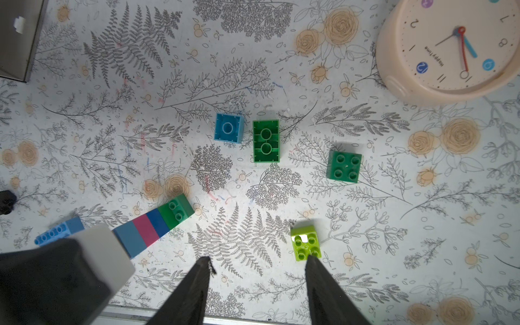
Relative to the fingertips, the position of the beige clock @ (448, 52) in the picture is higher.
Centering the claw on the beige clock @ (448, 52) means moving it 19 cm to the right and 10 cm up.
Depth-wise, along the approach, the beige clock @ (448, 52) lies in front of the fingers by 15 cm.
